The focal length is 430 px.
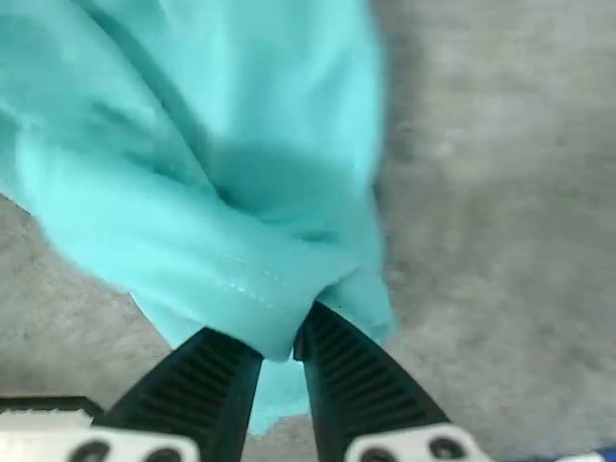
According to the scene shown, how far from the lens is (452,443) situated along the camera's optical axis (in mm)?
74

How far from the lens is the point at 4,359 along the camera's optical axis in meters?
0.237

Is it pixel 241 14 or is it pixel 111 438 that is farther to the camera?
pixel 241 14

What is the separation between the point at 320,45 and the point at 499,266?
12.1cm

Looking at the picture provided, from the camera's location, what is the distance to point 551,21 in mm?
142

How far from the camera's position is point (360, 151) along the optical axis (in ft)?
0.502

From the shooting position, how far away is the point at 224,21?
134 millimetres

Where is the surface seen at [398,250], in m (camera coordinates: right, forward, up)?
(0.036, 0.190, -0.008)

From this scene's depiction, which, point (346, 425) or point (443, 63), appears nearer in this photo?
point (346, 425)

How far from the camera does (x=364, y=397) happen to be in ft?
0.295

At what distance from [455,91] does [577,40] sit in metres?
0.041

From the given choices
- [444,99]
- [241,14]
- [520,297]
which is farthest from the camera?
[520,297]

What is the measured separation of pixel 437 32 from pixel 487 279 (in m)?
0.108

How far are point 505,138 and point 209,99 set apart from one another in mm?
108

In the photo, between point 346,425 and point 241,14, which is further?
point 241,14

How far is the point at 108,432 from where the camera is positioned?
7.3 centimetres

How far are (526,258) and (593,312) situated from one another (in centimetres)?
4.7

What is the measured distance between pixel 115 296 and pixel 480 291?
17.3 cm

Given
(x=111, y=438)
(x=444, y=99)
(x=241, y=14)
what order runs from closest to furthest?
(x=111, y=438) < (x=241, y=14) < (x=444, y=99)

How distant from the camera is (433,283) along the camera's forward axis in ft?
0.649

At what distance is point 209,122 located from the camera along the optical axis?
0.493 feet

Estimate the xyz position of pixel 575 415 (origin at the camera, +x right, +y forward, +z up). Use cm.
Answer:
(13.9, 23.5, -9.9)

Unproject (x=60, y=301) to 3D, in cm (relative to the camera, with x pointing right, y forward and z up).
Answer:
(-12.7, 21.5, -3.5)
